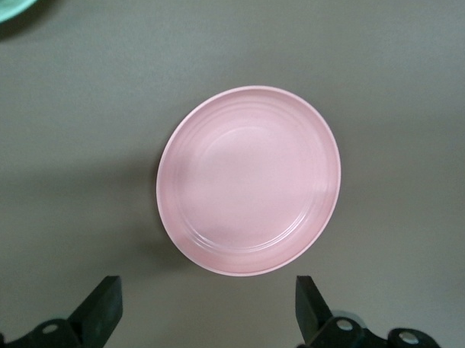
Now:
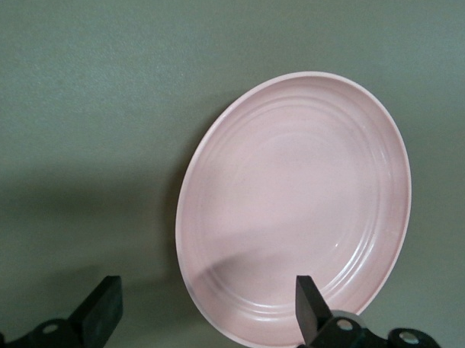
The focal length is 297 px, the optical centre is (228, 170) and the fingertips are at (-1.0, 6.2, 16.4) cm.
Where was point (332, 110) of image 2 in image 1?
[278, 111]
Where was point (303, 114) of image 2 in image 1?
[254, 114]
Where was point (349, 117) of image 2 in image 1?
[292, 116]
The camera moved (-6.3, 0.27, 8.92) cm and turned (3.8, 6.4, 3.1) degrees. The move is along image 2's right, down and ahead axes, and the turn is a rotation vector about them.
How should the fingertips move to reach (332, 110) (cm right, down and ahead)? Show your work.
In image 1: (278, 111)
Lens distortion: small
Corrected for the turn = (278, 111) rotated by (-3.8, -6.4, -3.1) degrees = (241, 130)
Parallax in x = 241 - 332 = -91 px
Pixels from centre = 241 - 228 = 13 px
Depth = (focal length · move right - pixels from centre · move ahead) / parallax = (297 · (-6.3) - 13 · 8.92) / (-91) = (-1871.1 - 115.96) / (-91) = -1987.06 / (-91) = 21.8 cm
Right of the camera ≈ 7.8 cm
Down from the camera ≈ -4.5 cm
Offset = (right, down, depth) - fingertips = (7.8, -4.5, 21.8) - (-1.0, 6.2, 16.4) = (8.8, -10.7, 5.4) cm
Would closing now pinch that exact spot? no
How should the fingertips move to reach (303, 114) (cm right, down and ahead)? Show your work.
In image 1: (254, 114)
Lens distortion: small
Corrected for the turn = (254, 114) rotated by (-3.8, -6.4, -3.1) degrees = (218, 134)
Parallax in x = 218 - 303 = -85 px
Pixels from centre = 218 - 228 = -10 px
Depth = (focal length · move right - pixels from centre · move ahead) / parallax = (297 · (-6.3) - (-10) · 8.92) / (-85) = (-1871.1 - (-89.2)) / (-85) = -1781.9 / (-85) = 21.0 cm
Right of the camera = (x - centre x) · depth / focal length = (303 - 228) · 21.0 / 297 = 5.3 cm
Down from the camera = (y - centre y) · depth / focal length = (114 - 170) · 21.0 / 297 = -4.0 cm
Offset = (right, down, depth) - fingertips = (5.3, -4.0, 21.0) - (-1.0, 6.2, 16.4) = (6.3, -10.2, 4.6) cm
Would closing now pinch that exact spot? no
